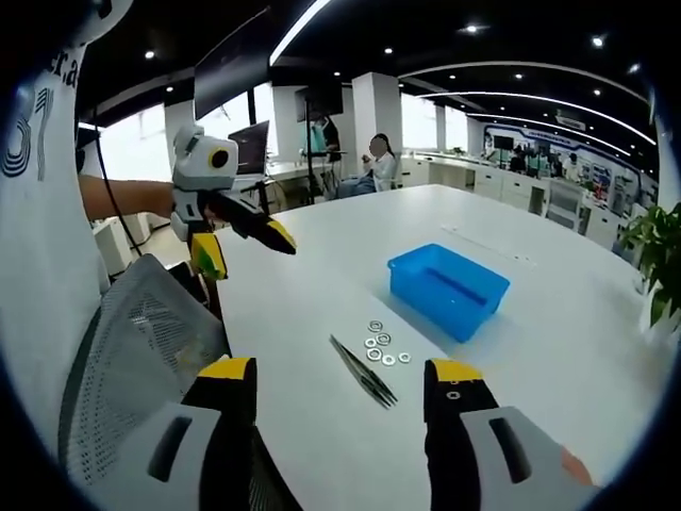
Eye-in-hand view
Of pixel (306,137) and pixel (315,163), which has the smaller depth? Pixel (306,137) is closest.
How far off is pixel (361,82) from pixel (264,316) (meters)? Looks like 4.71 metres.
Estimate the distance from the camera to pixel (245,338). (Unit: meters) Approximately 0.28 metres.
How much more distant from the viewpoint is pixel (356,93) than pixel (397,283) (meters)? About 3.25 metres further away.
how far away is pixel (264,316) from the camera in this shot
(Unit: meters) Pixel (264,316) sits about 0.32 metres away.
From the camera, how far is pixel (361,82) (meters)? About 3.37 metres.
How far is pixel (397,283) away from pixel (315,163) (meters)? ~2.33 metres
